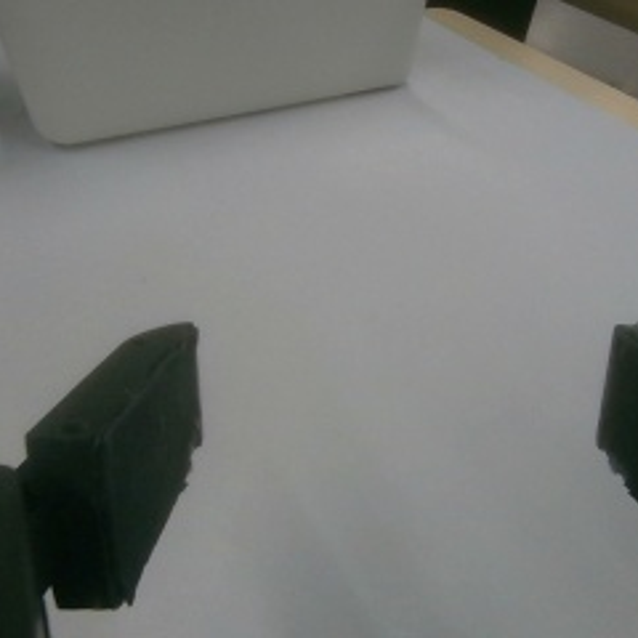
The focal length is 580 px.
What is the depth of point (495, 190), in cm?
33.6
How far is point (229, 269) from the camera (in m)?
0.271
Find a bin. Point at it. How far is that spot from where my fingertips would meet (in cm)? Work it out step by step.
Where the fingertips would meet: at (392, 363), depth ≈ 11.2 cm
Bin: at (203, 62), depth ≈ 33.8 cm
Forward = object depth - fingertip depth = 33.8 - 11.2 = 22.6 cm
Right of the fingertips ≈ -9.3 cm
Down from the fingertips ≈ -16.0 cm
Distance = √(forward² + right² + down²) = √(22.6² + (-9.3)² + (-16.0)²) = 29.2 cm
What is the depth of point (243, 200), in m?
0.312
